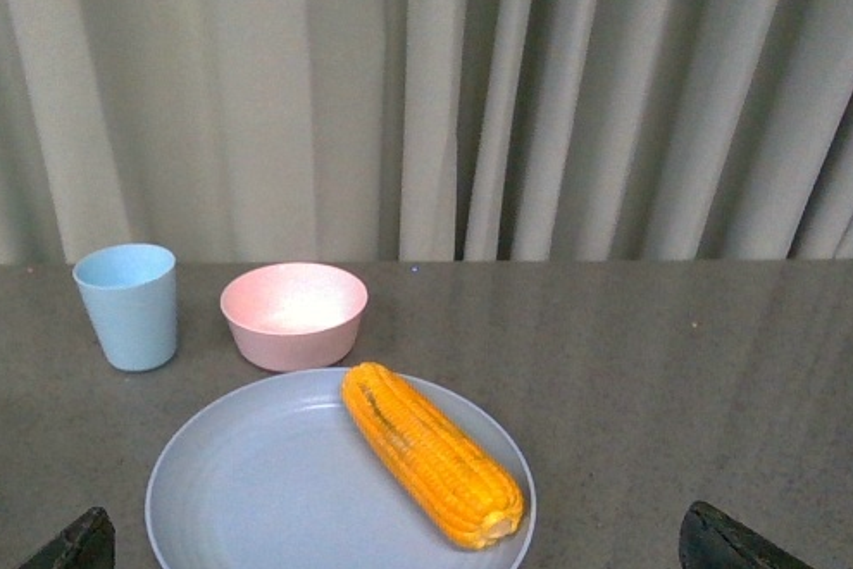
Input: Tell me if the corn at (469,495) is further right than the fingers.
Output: Yes
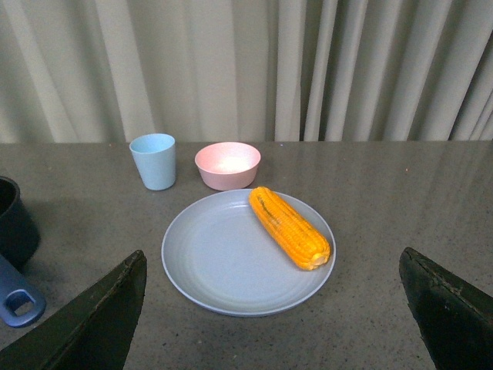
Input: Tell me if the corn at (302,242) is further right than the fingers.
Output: Yes
